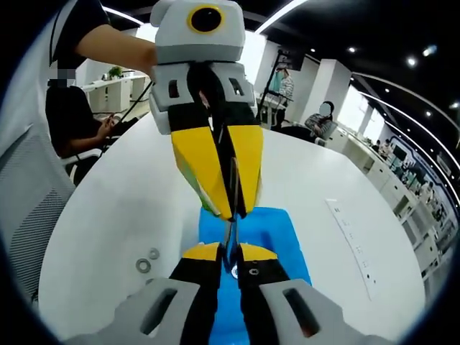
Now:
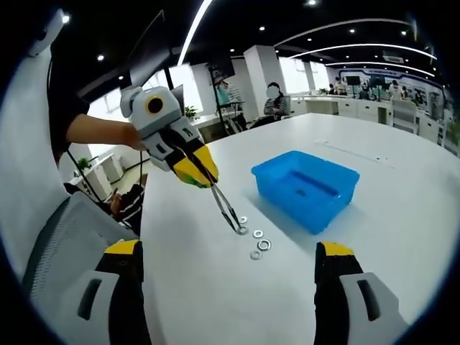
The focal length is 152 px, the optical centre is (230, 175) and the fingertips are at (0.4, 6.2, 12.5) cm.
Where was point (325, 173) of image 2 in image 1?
[293, 268]
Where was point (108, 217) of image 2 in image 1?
[58, 160]
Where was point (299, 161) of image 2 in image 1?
[280, 228]
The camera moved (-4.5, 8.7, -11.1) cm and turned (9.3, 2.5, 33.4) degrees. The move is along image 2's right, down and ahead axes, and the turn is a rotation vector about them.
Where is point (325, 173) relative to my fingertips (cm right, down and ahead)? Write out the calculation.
Same point in image 1: (293, 268)
Lens distortion: too large to triangulate
Depth by eye ≈ 24.6 cm
Right of the camera ≈ 17.9 cm
Down from the camera ≈ -0.4 cm
Offset = (right, down, depth) - fingertips = (17.9, -0.4, 24.6) - (0.4, 6.2, 12.5) = (17.5, -6.6, 12.1) cm
Would closing now pinch that exact spot? no
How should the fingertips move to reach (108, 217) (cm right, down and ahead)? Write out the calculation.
Same point in image 1: (58, 160)
Lens distortion: too large to triangulate
Depth by eye ≈ 21.2 cm
Right of the camera ≈ -23.1 cm
Down from the camera ≈ 8.0 cm
Offset = (right, down, depth) - fingertips = (-23.1, 8.0, 21.2) - (0.4, 6.2, 12.5) = (-23.5, 1.8, 8.7) cm
Would closing now pinch that exact spot? no
